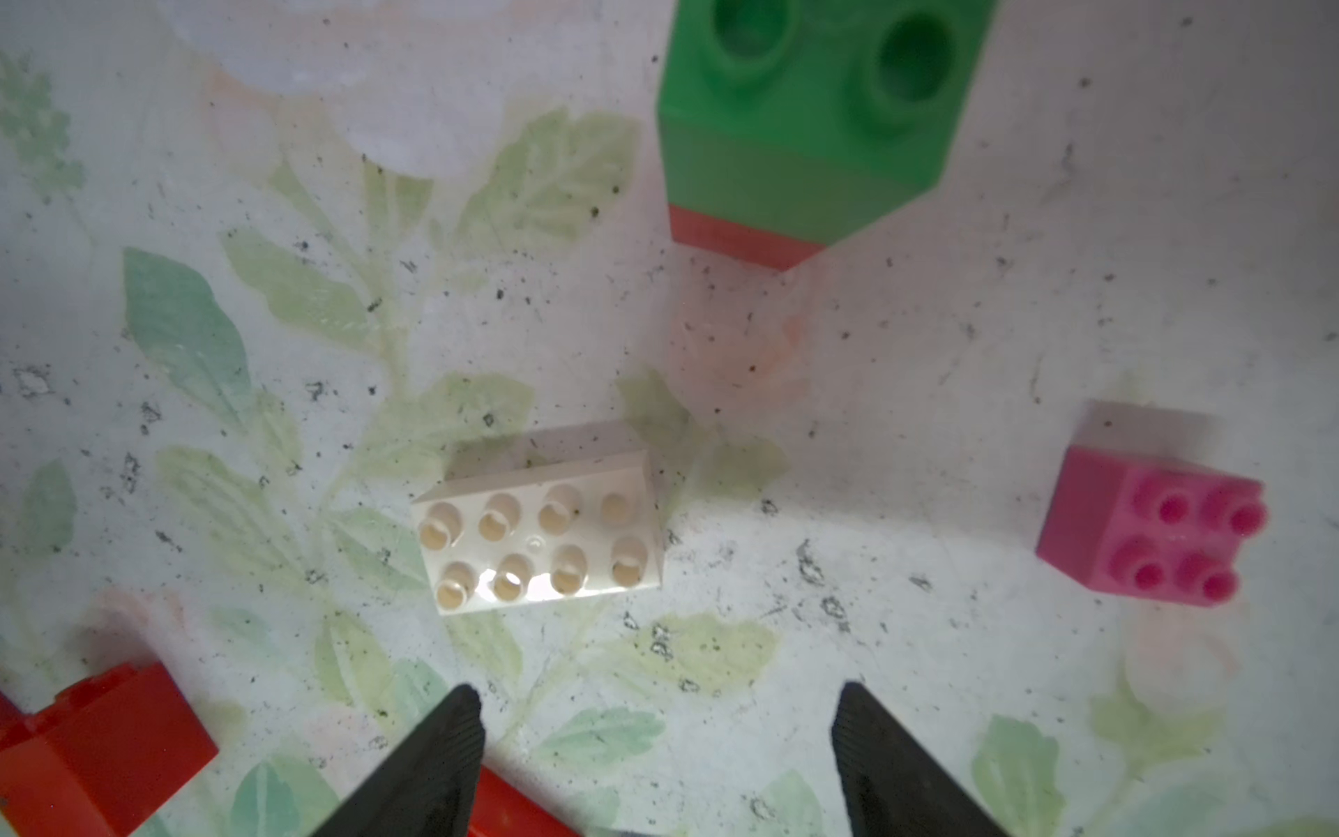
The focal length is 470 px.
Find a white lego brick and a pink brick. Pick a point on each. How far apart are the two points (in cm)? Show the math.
White lego brick: pixel (551, 533), depth ≈ 12.1 cm
Pink brick: pixel (1146, 530), depth ≈ 11.5 cm
Gap in the image plane ≈ 14.7 cm
Depth gap = 12.1 - 11.5 = 0.6 cm
Straight-line distance = √(gap in the image plane² + depth gap²) = √(14.7² + 0.6²) = 14.7 cm
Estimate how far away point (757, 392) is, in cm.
13.2
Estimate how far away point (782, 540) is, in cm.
14.1
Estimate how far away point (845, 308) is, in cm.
12.6
